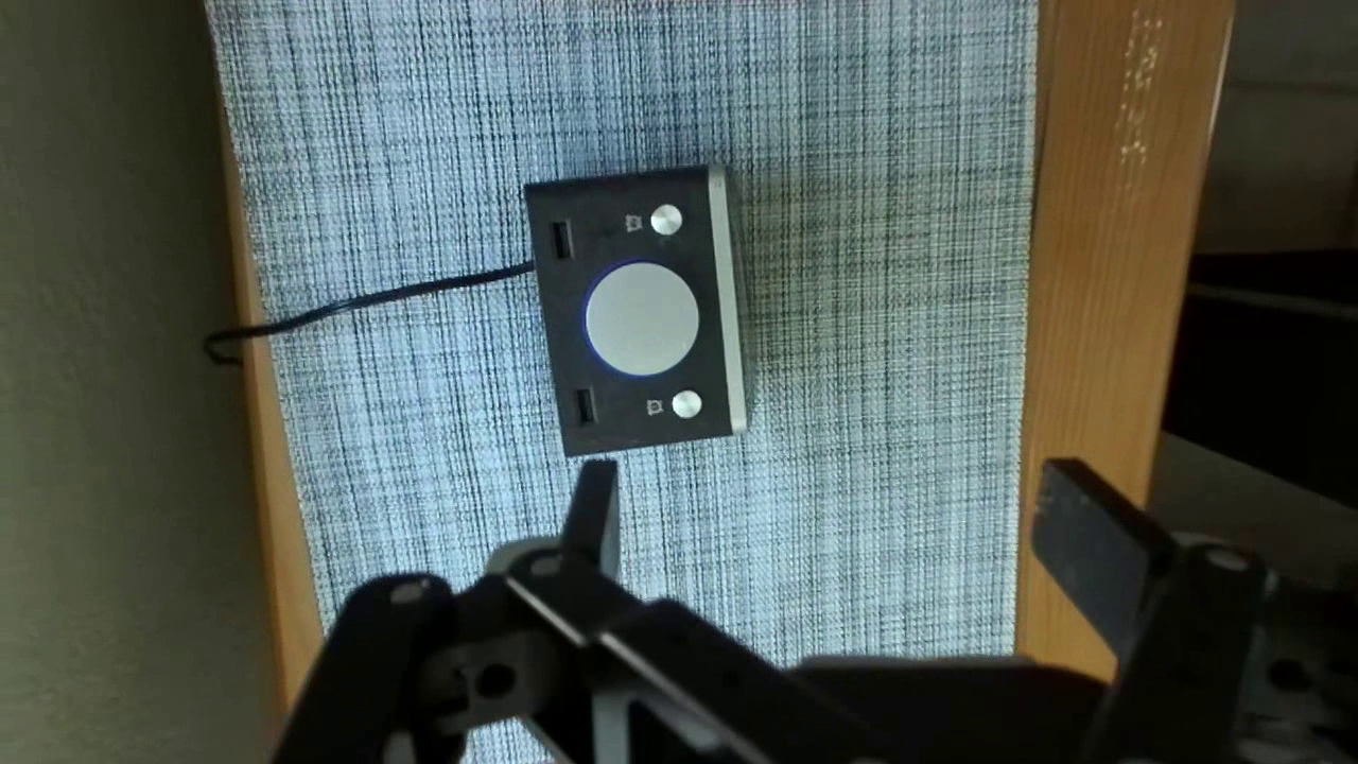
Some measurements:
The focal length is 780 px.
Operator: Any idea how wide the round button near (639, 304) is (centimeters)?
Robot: 3.8cm
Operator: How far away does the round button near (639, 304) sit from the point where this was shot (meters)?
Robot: 0.262m
